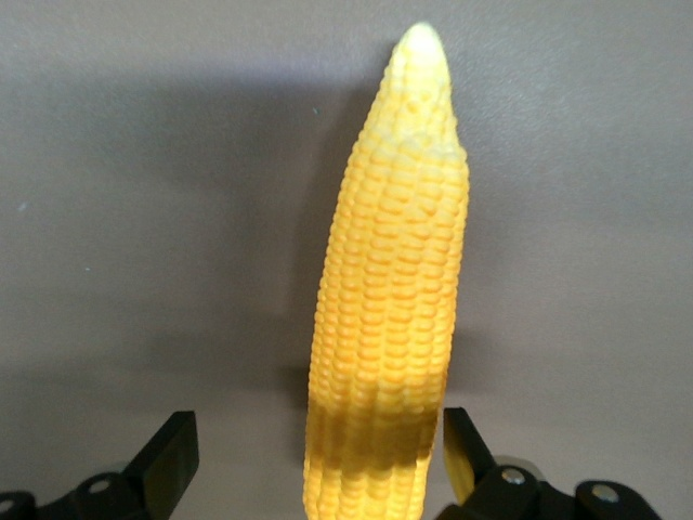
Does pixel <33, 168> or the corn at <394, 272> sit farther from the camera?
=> pixel <33, 168>
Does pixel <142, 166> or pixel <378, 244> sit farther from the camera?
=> pixel <142, 166>
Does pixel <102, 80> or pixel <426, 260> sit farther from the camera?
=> pixel <102, 80>
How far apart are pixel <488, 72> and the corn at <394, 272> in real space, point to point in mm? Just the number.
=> 77
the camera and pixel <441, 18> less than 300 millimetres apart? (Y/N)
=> Y.
